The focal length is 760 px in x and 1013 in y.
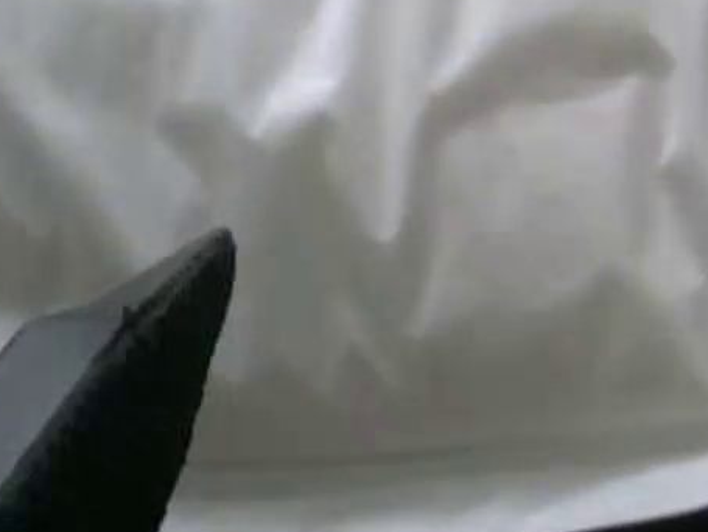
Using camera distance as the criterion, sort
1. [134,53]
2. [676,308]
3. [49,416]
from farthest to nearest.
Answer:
[134,53]
[676,308]
[49,416]

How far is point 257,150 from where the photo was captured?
0.352 m

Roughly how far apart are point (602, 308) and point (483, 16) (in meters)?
0.111

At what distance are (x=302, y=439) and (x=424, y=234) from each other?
10.2 cm

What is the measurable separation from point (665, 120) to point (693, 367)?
83 millimetres

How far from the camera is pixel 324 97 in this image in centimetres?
34.2

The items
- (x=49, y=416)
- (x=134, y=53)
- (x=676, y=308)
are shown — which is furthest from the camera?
(x=134, y=53)

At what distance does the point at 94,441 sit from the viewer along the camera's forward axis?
0.093 m

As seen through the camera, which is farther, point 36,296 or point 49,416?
point 36,296

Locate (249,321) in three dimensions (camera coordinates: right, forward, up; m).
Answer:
(-0.046, 0.367, -0.019)

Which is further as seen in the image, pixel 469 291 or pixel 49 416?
pixel 469 291

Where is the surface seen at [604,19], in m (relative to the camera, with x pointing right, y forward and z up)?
(0.110, 0.317, 0.082)

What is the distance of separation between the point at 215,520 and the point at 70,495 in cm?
32.3

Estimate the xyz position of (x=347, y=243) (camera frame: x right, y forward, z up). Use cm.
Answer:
(-0.1, 34.7, 0.8)

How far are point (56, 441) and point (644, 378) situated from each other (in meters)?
0.285

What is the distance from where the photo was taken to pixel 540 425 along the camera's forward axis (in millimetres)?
343

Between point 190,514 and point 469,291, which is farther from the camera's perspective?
point 190,514

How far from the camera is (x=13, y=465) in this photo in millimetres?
84

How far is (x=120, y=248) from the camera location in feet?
1.245

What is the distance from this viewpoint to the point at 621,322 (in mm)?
320

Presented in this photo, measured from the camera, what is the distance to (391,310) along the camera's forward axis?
0.348 metres

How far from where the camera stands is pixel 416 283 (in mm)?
342

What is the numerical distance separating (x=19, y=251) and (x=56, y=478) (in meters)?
0.337
